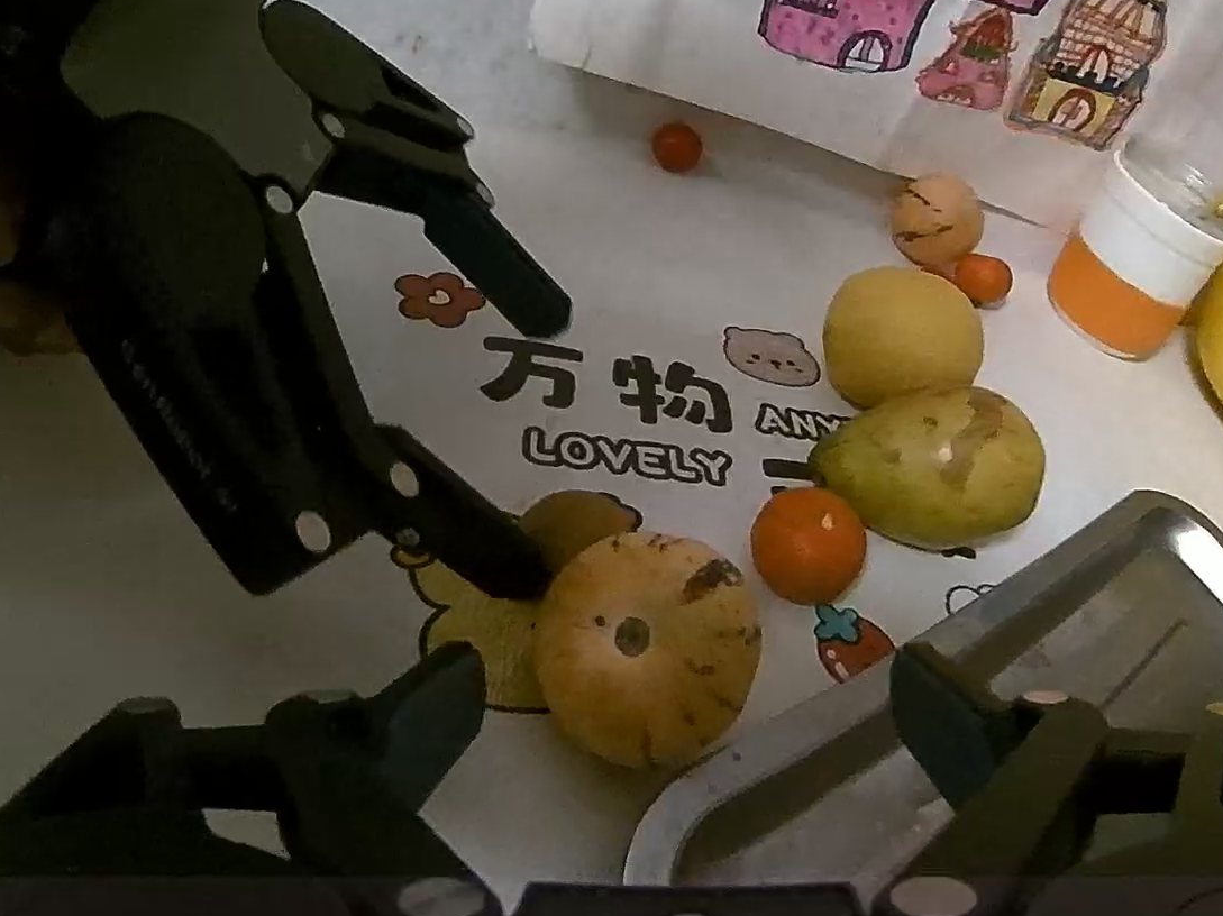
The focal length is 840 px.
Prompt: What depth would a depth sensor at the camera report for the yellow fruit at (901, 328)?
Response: 287 mm

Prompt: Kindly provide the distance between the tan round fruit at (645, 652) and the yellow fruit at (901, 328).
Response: 169 mm

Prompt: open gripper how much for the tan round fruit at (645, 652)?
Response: 47 mm

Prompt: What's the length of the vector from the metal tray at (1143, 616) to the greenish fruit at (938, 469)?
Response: 124 mm

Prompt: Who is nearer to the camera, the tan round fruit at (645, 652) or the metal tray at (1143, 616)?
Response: The tan round fruit

